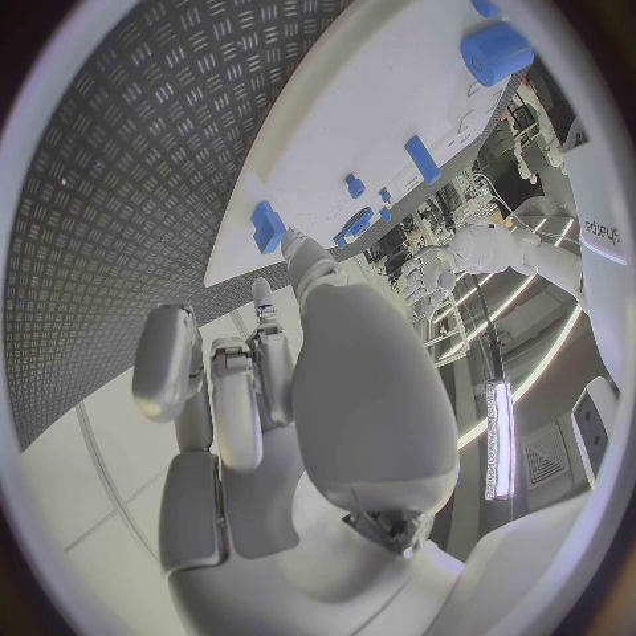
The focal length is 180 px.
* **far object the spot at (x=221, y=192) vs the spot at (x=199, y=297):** The spot at (x=199, y=297)
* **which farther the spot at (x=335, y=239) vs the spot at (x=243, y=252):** The spot at (x=335, y=239)
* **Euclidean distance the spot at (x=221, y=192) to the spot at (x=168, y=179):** 4 cm
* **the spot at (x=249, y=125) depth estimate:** 7 cm
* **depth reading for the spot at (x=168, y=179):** 6 cm
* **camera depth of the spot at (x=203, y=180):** 8 cm
